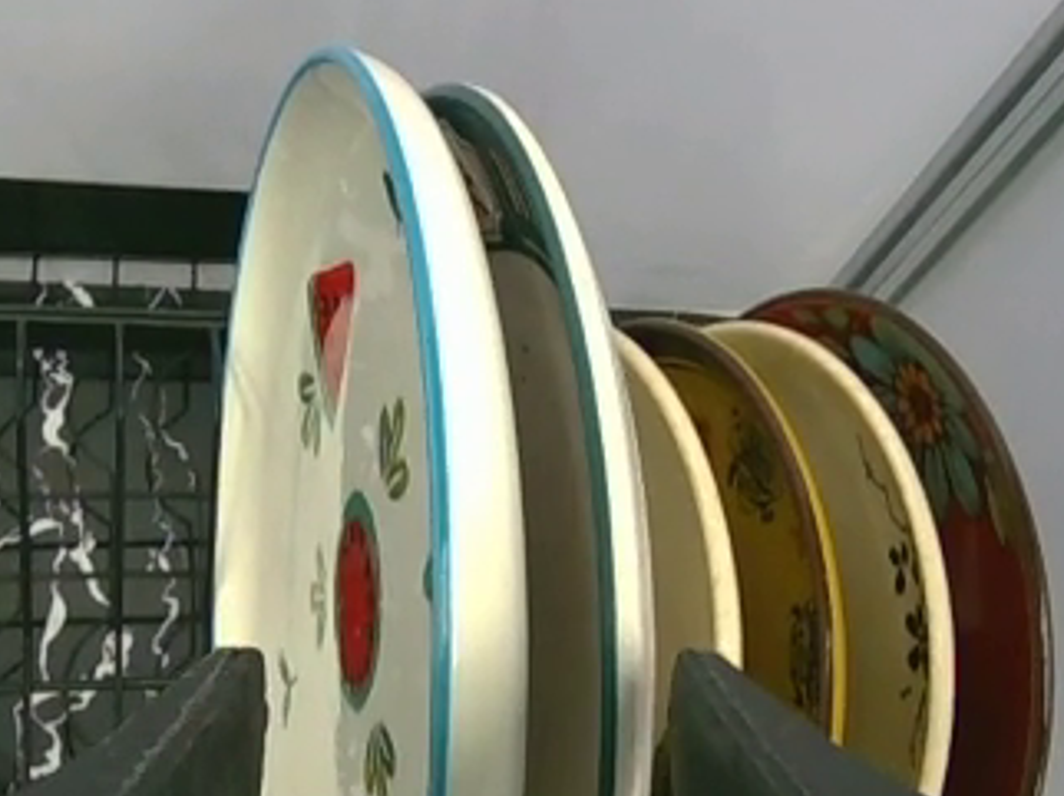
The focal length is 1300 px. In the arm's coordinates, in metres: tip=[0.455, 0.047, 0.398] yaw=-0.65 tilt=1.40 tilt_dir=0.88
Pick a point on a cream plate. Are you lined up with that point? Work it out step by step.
Cream plate: pixel (897, 592)
Going straight down, the gripper lands at: (463, 678)
Error right in the picture ≈ 0.090 m
Error up in the picture ≈ 0.044 m
Picture right, in the arm's axes = (cos(yaw), sin(yaw)) = (cos(-0.65), sin(-0.65)) = (0.796, -0.605)
Picture up, in the arm's axes = (-sin(yaw), cos(yaw)) = (0.605, 0.796)
Move = error right * picture right + error up * picture up = 0.090 * (0.796, -0.605) + 0.044 * (0.605, 0.796) = (0.098, -0.019) m
Goal = tip + move = (0.455, 0.047) + (0.098, -0.019) = (0.553, 0.028) m
Distance to move = sqrt(0.098^2 + (-0.019)^2) = 0.100 m
Lined up (within 0.02 m)? 0.100 >= 0.02, so no
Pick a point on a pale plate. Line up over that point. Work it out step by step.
Pale plate: pixel (368, 477)
Going straight down, the gripper lands at: (463, 678)
Error right in the picture ≈ -0.002 m
Error up in the picture ≈ 0.067 m
Picture right, in the arm's axes = (cos(yaw), sin(yaw)) = (cos(-0.65), sin(-0.65)) = (0.796, -0.605)
Picture up, in the arm's axes = (-sin(yaw), cos(yaw)) = (0.605, 0.796)
Move = error right * picture right + error up * picture up = -0.002 * (0.796, -0.605) + 0.067 * (0.605, 0.796) = (0.039, 0.055) m
Goal = tip + move = (0.455, 0.047) + (0.039, 0.055) = (0.494, 0.102) m
Distance to move = sqrt(0.039^2 + 0.055^2) = 0.067 m
Lined up before the move (within 0.02 m)? 0.067 >= 0.02, so no
